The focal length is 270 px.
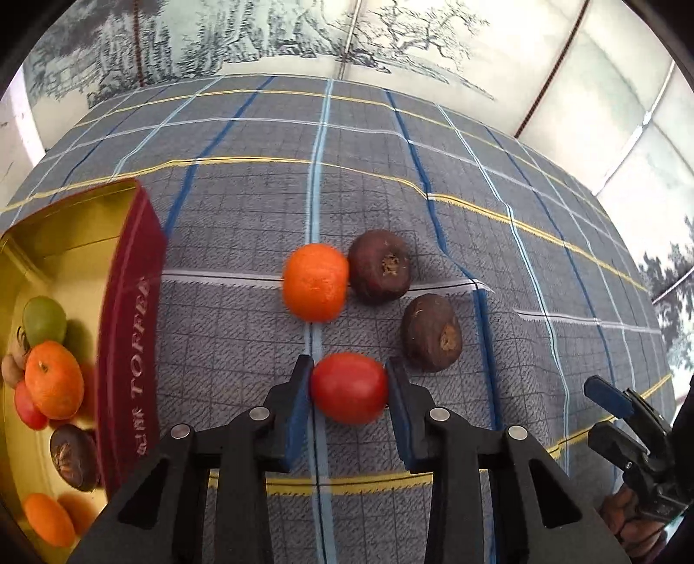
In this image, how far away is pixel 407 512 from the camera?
9.9 cm

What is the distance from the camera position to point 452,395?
13.5 centimetres

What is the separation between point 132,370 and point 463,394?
17.1 cm

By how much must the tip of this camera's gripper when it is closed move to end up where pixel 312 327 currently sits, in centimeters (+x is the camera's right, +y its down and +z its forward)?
(-1.8, -1.7, 1.0)

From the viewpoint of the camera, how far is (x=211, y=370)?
0.387 feet

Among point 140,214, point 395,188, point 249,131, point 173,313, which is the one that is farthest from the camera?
point 249,131

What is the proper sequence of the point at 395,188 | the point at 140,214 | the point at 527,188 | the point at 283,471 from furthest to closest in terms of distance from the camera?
the point at 527,188 → the point at 395,188 → the point at 140,214 → the point at 283,471

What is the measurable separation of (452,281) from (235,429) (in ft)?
0.454

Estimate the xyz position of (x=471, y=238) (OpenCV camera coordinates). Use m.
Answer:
(0.105, -0.046, 0.205)

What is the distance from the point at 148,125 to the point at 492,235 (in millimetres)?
424

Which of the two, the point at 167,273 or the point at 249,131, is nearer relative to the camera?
the point at 167,273

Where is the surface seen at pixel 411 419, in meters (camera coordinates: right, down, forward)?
(0.020, 0.039, 0.075)

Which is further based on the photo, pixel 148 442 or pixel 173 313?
pixel 173 313

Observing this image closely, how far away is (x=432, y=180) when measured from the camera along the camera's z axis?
237mm

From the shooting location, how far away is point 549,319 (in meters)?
0.182

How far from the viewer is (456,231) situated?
0.672 feet

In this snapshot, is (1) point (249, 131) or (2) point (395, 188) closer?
(2) point (395, 188)

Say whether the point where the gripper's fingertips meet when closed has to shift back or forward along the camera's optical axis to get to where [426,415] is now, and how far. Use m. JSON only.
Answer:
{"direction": "back", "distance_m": 0.055}

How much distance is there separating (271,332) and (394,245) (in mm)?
81

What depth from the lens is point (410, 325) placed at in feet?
0.396

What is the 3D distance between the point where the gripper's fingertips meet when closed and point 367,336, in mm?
21

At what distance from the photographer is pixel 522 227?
0.786ft

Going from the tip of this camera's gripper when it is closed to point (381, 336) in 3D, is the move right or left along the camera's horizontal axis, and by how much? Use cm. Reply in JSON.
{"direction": "right", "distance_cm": 1.9}

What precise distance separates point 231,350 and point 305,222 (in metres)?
0.097

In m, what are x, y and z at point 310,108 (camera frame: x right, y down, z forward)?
(-0.047, -0.234, 0.276)

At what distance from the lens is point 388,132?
10.87 inches

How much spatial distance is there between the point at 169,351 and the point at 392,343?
0.123 meters
